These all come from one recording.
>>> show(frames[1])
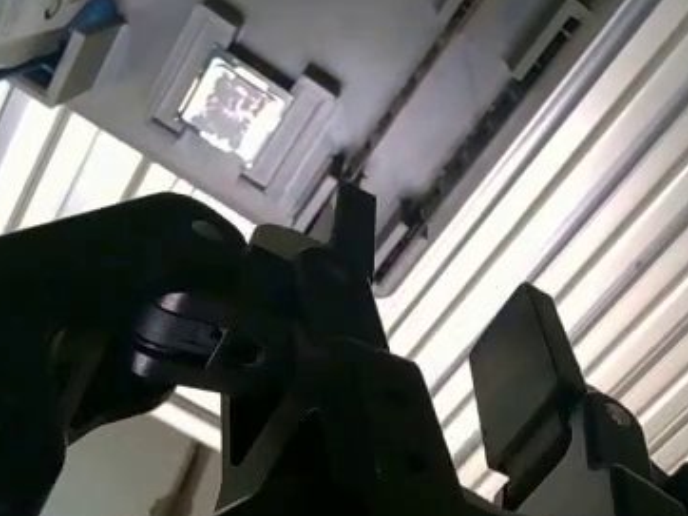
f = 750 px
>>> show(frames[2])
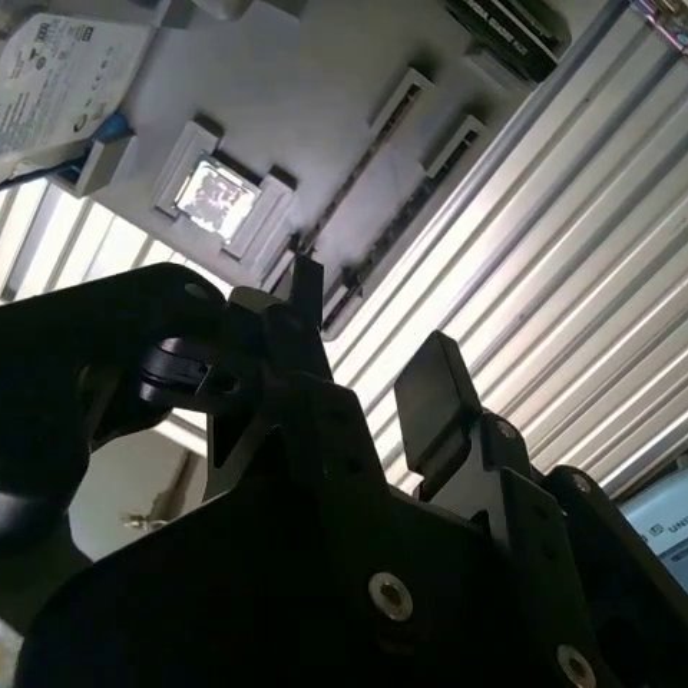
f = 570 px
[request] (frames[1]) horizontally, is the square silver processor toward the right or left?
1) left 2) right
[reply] 1
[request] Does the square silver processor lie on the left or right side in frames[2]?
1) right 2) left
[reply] 2
